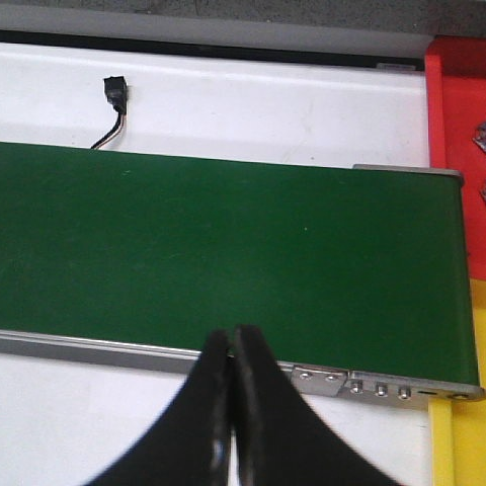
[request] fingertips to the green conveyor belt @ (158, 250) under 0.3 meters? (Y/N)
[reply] Y
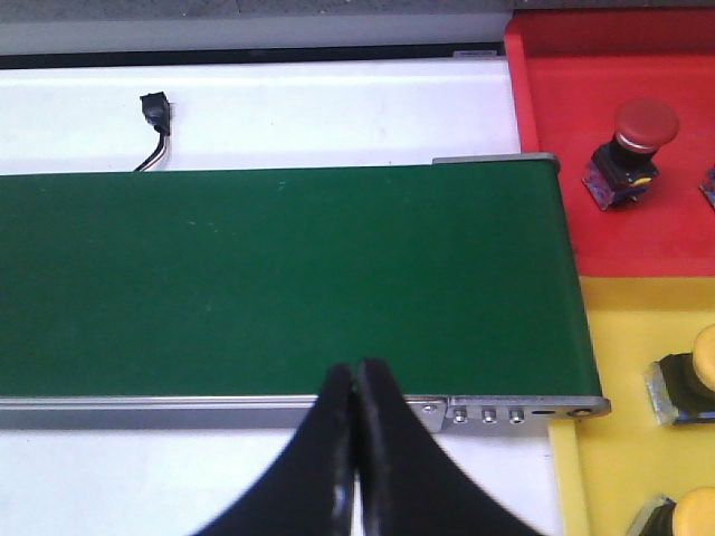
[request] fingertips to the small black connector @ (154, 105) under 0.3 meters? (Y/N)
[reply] N
